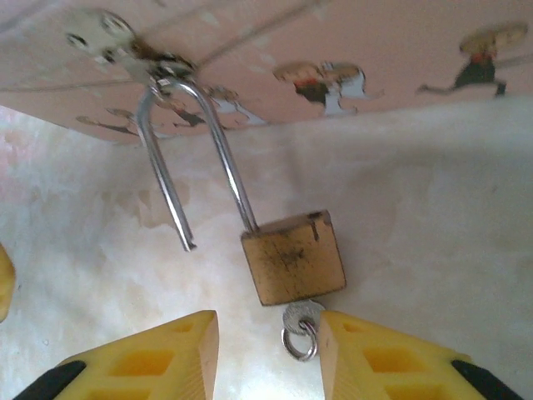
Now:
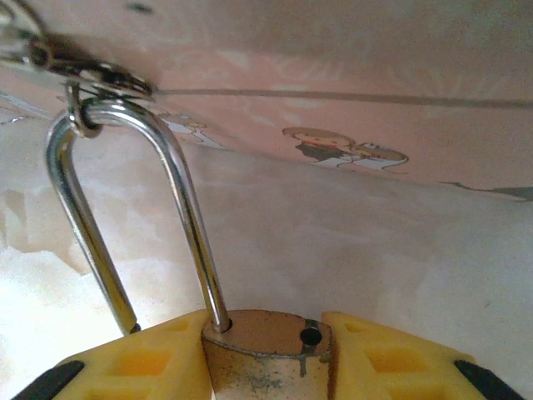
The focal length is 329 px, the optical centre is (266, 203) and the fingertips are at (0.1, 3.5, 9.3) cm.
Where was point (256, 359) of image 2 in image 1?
[282, 234]
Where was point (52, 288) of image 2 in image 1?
[168, 248]
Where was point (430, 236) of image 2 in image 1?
[432, 145]
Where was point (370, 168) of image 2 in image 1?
[359, 98]
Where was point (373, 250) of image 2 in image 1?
[386, 168]
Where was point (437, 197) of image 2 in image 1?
[431, 113]
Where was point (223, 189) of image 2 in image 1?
[271, 152]
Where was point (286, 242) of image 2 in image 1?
[318, 179]
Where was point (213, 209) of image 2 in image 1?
[265, 169]
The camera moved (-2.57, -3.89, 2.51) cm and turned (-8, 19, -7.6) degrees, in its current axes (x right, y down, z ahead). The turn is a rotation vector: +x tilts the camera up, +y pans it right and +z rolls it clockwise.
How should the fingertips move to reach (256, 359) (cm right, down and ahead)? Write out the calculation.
In image 1: (282, 234)
Lens distortion: small
Corrected for the turn = (282, 234) rotated by (8, -19, 7.6) degrees = (169, 182)
Shift in y = 182 − 359 = -177 px
Pixels from centre = 182 − 203 = -21 px
Depth = (focal length × move down − pixels from centre × move ahead) / shift = (329 × (-3.89) − (-21) × 2.51) / (-177) = (-1279.81 − (-52.71)) / (-177) = -1227.1 / (-177) = 6.9 cm
Right of the camera = (x − centre x) × depth / focal length = (256 − 266) × 6.9 / 329 = -0.2 cm
Down from the camera = (y − centre y) × depth / focal length = (359 − 203) × 6.9 / 329 = 3.3 cm
Offset = (right, down, depth) − fingertips = (-0.2, 3.3, 6.9) − (0.1, 3.5, 9.3) = (-0.3, -0.2, -2.4) cm
Between the fingers? maybe
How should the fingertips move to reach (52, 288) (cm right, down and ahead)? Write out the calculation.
In image 1: (168, 248)
Lens distortion: small
Corrected for the turn = (168, 248) rotated by (8, -19, 7.6) degrees = (29, 182)
Shift in y = 182 − 288 = -106 px
Pixels from centre = 182 − 203 = -21 px
Depth = (focal length × move down − pixels from centre × move ahead) / shift = (329 × (-3.89) − (-21) × 2.51) / (-106) = (-1279.81 − (-52.71)) / (-106) = -1227.1 / (-106) = 11.6 cm
Right of the camera = (x − centre x) × depth / focal length = (52 − 266) × 11.6 / 329 = -7.5 cm
Down from the camera = (y − centre y) × depth / focal length = (288 − 203) × 11.6 / 329 = 3.0 cm
Offset = (right, down, depth) − fingertips = (-7.5, 3.0, 11.6) − (0.1, 3.5, 9.3) = (-7.6, -0.5, 2.3) cm
Between the fingers? no
